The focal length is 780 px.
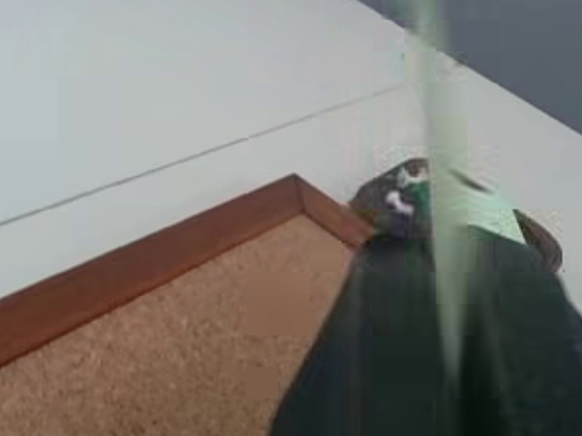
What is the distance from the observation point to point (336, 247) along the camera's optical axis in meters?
0.287

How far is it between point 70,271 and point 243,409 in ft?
0.205

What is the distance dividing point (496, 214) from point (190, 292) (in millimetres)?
151

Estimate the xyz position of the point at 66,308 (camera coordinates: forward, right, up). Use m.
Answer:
(0.213, -0.059, -0.024)

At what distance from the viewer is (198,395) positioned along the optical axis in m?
0.207

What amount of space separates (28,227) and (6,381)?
76 millimetres

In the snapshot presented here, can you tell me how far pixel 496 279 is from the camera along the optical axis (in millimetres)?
78

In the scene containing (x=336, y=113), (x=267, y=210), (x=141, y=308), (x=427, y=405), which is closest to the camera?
(x=427, y=405)

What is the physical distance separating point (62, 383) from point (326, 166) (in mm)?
195

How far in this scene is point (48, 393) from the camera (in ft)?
0.630

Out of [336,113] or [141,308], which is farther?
[336,113]

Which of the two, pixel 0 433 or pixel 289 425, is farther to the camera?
pixel 0 433

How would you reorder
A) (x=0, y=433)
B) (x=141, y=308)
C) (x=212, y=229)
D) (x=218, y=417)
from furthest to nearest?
(x=212, y=229)
(x=141, y=308)
(x=218, y=417)
(x=0, y=433)

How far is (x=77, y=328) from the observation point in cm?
21.2

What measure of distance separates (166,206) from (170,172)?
0.023m

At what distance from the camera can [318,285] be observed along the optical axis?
0.264 m

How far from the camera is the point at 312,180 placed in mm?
350

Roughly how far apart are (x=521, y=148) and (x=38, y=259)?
343 mm

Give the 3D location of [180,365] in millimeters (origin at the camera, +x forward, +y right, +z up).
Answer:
(214, -29, -40)

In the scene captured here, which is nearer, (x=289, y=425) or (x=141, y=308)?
(x=289, y=425)

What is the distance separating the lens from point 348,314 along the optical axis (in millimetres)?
76

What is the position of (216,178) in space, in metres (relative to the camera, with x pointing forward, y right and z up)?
(0.321, -0.030, 0.016)

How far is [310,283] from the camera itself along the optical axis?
0.866ft
